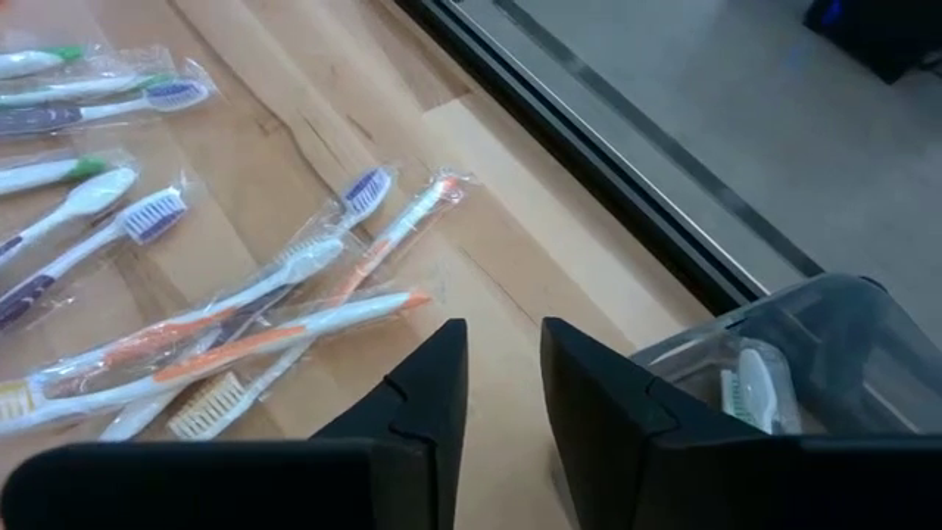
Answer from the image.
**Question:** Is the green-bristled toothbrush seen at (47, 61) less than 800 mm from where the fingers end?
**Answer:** Yes

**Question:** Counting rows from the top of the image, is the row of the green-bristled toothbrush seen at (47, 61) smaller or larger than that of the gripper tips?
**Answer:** Smaller

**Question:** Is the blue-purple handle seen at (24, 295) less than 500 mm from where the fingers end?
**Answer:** Yes

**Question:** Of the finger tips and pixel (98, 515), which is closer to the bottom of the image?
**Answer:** Pixel (98, 515)

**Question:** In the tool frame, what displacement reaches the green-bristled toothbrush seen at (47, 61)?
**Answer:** Left 255 mm, up 68 mm and forward 203 mm

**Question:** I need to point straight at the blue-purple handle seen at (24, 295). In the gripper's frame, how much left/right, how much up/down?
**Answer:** Left 204 mm and down 30 mm

